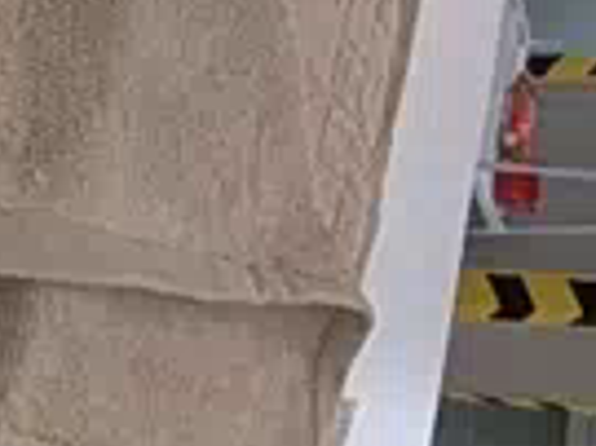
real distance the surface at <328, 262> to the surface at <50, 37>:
16 centimeters.
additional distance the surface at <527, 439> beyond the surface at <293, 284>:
488 centimeters.
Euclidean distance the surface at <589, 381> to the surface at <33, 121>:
250 centimeters.
